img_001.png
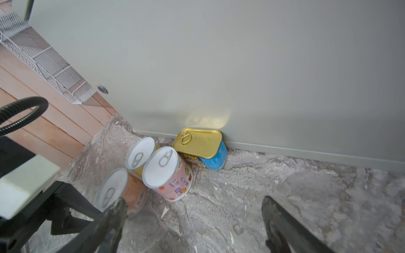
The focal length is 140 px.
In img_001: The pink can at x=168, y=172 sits twenty-three centimetres from the camera.
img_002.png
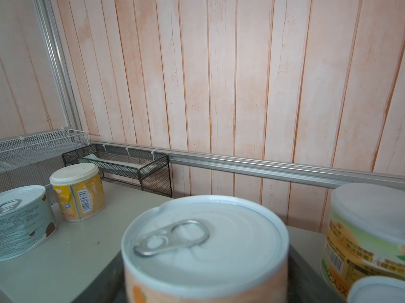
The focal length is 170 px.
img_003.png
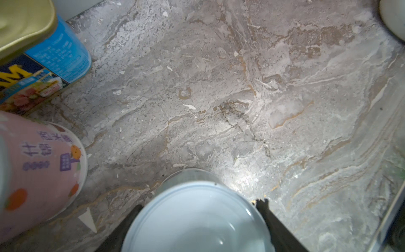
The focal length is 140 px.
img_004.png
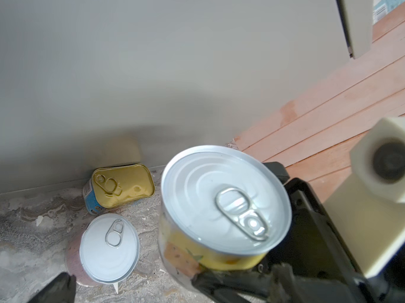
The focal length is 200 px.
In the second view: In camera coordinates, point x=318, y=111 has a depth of thirty-four centimetres.
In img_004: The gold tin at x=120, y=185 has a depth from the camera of twenty-seven centimetres.
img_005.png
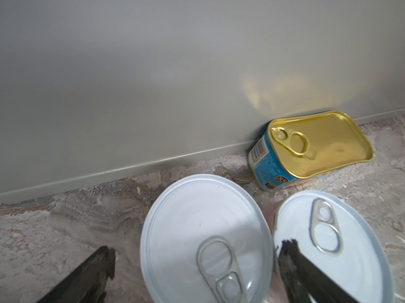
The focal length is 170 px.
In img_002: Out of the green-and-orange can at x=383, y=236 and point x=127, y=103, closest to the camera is the green-and-orange can at x=383, y=236.
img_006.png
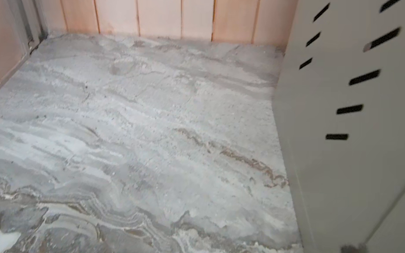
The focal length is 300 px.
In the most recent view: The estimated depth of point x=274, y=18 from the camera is forty-four centimetres.
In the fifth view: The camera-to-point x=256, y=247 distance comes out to ten centimetres.
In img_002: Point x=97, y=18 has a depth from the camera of fifty-two centimetres.
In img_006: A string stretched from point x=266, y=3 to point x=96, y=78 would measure twenty-six centimetres.
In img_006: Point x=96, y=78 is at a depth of thirty-six centimetres.
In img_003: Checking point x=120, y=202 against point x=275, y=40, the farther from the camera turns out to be point x=275, y=40.
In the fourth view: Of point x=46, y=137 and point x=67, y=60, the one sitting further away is point x=46, y=137.
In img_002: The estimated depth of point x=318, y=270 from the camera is nineteen centimetres.
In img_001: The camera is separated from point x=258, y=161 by twenty-four centimetres.
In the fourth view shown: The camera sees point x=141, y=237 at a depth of thirty-one centimetres.
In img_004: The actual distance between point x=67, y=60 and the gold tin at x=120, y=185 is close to twenty centimetres.
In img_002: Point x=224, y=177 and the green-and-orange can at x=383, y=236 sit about thirty-seven centimetres from each other.
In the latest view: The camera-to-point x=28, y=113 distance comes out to thirty-one centimetres.
